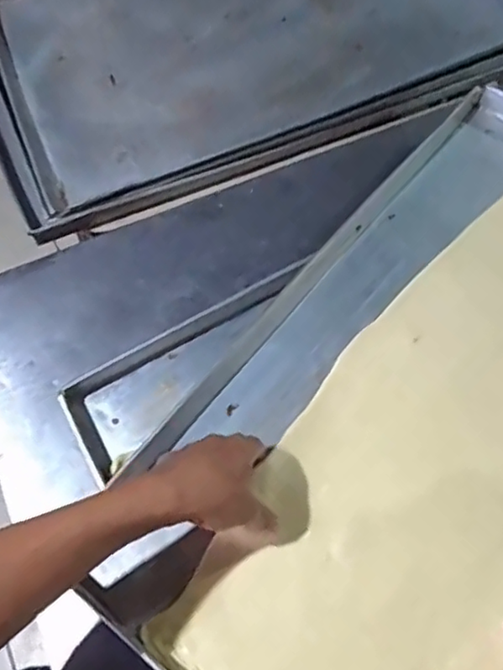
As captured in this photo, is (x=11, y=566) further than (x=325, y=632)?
No

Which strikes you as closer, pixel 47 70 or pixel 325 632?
pixel 325 632

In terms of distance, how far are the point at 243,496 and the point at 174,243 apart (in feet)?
1.096

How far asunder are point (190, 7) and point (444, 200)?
19.10 inches

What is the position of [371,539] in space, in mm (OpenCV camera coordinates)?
(105, 178, 557)

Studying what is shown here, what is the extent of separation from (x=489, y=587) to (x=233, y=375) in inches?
11.25

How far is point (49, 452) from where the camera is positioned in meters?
0.620

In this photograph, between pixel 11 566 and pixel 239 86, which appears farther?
pixel 239 86

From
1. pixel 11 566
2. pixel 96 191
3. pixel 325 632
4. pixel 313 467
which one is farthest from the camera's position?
pixel 96 191

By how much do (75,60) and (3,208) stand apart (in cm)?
118.8

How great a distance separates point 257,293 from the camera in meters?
0.673

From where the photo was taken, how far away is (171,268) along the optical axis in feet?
2.252

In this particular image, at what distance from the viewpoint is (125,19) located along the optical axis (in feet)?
2.941

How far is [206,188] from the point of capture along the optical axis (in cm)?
78.4

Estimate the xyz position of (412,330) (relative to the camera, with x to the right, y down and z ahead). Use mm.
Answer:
(162, -5, 629)

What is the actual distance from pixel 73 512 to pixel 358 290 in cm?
37.0

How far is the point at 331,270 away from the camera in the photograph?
662 millimetres

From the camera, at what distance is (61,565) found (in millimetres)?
395

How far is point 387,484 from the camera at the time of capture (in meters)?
0.579

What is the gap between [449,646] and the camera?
20.19 inches

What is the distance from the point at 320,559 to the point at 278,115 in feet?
1.820

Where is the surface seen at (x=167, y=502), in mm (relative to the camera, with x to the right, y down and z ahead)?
(-56, 112, 430)

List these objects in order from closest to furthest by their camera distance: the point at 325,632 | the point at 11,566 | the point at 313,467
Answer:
the point at 11,566 → the point at 325,632 → the point at 313,467
